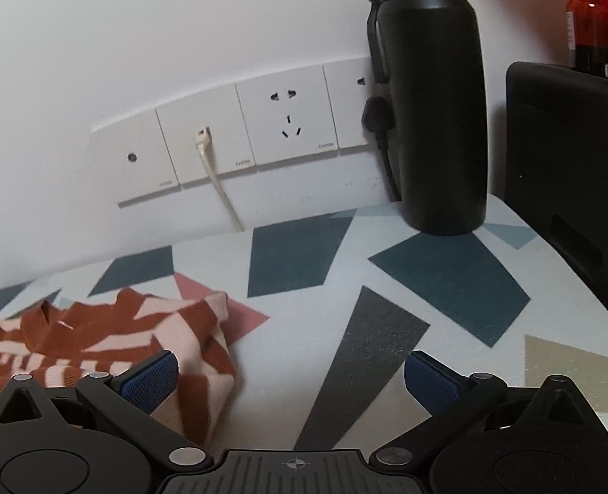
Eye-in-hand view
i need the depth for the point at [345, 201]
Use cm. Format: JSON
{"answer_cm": 37.9}
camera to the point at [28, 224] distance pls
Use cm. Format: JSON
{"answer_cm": 35.3}
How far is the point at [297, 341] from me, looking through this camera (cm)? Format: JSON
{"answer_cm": 21.8}
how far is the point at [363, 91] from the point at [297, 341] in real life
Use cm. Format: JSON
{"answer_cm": 24.4}
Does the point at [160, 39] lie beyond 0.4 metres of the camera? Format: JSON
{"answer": false}
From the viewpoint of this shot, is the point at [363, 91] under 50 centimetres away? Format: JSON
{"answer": true}
